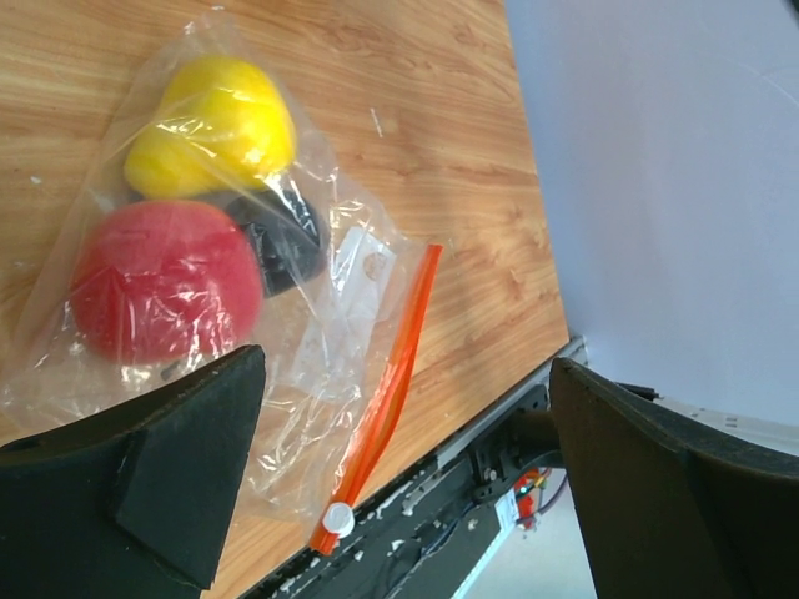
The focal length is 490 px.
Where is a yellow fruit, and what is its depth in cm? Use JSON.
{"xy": [220, 131], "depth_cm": 23.1}
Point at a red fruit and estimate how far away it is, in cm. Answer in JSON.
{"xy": [167, 275], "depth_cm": 18.8}
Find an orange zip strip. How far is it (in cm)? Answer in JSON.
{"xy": [378, 423], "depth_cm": 29.1}
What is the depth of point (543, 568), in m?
0.584
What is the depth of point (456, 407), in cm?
47.8
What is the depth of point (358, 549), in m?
0.353
